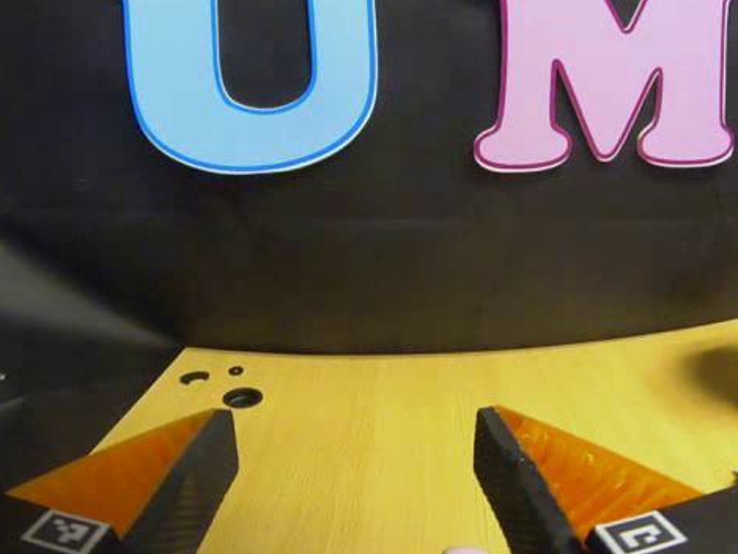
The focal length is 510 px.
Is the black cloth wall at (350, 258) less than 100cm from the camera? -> Yep.
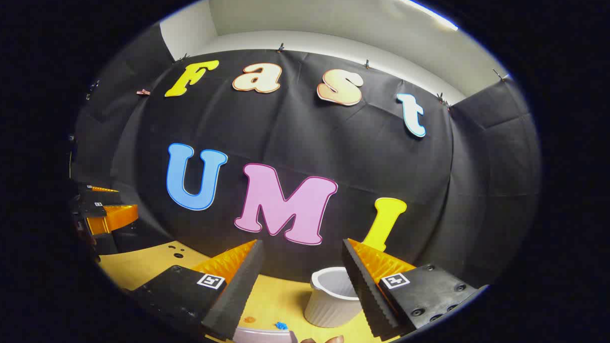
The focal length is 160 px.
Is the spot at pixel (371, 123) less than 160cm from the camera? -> Yep.
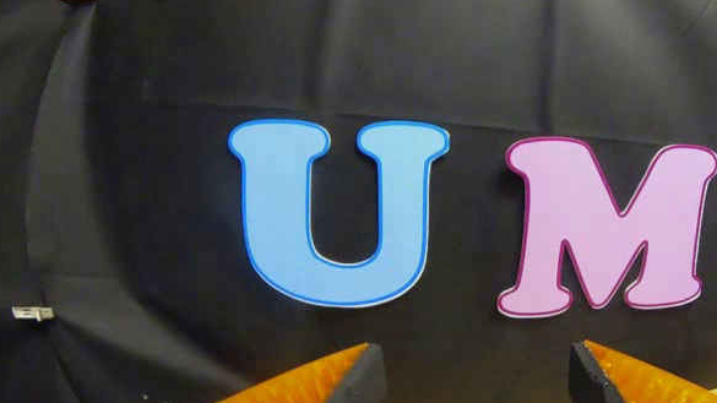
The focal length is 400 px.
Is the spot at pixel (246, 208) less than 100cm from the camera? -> Yep.
